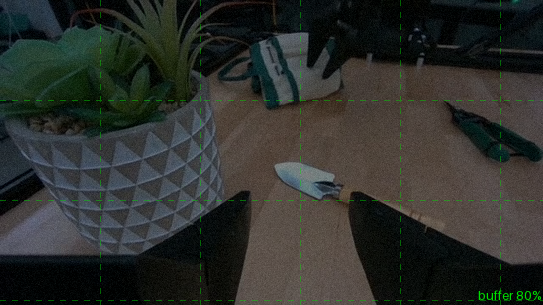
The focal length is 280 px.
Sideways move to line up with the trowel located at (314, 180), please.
33 mm to the right.
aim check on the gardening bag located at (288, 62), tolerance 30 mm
No.
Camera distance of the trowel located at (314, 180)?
301 mm.
